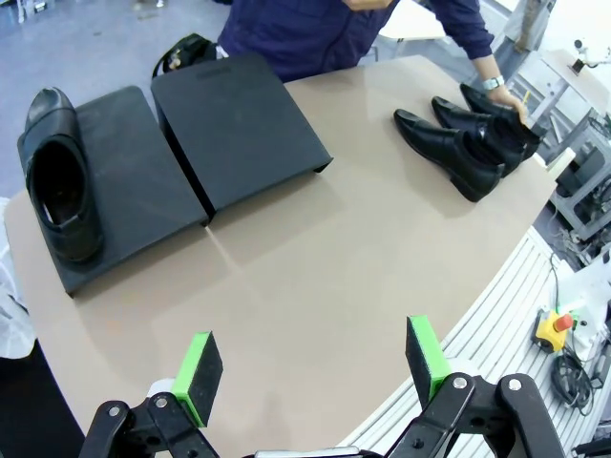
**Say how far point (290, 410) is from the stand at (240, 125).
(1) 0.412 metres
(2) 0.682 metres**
1

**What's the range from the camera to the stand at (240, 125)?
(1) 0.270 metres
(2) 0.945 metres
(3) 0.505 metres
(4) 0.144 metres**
3

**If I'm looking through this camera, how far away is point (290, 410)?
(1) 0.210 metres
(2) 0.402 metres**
2

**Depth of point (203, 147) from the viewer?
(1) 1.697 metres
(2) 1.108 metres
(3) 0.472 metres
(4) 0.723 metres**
3

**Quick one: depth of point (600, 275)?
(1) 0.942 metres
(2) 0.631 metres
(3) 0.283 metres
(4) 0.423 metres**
2

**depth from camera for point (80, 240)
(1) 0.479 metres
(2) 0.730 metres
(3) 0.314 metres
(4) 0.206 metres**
3

